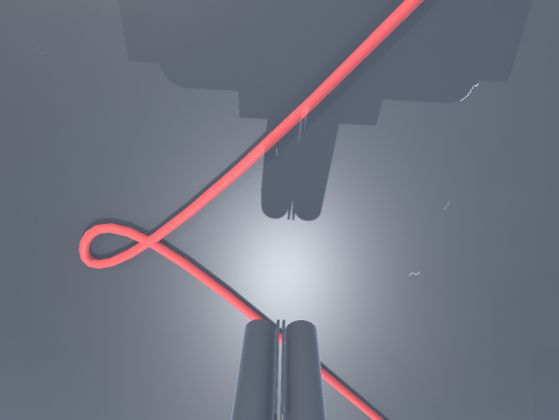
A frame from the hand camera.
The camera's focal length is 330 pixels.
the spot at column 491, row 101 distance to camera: 11 cm
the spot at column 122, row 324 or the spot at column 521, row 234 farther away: the spot at column 122, row 324
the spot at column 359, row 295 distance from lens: 15 cm
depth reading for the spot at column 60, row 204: 14 cm
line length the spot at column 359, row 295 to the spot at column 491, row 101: 9 cm
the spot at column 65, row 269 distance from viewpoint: 16 cm
